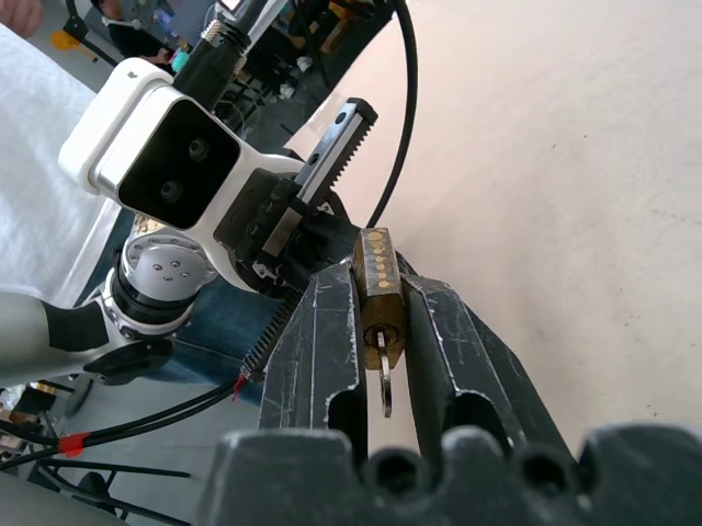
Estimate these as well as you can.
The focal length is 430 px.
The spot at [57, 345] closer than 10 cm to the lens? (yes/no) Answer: No.
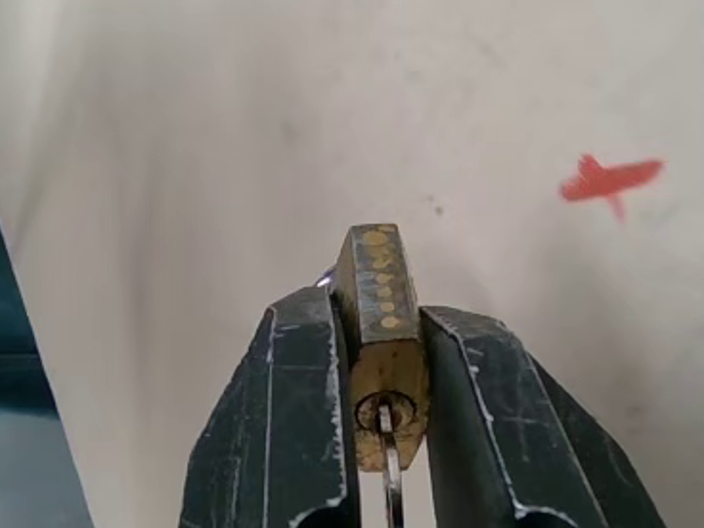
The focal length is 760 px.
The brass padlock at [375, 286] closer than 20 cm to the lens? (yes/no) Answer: Yes.
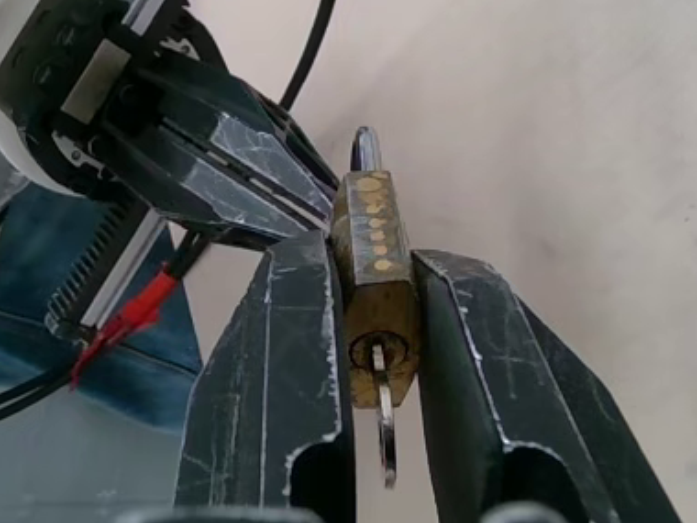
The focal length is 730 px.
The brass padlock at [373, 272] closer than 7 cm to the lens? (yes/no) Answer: No.
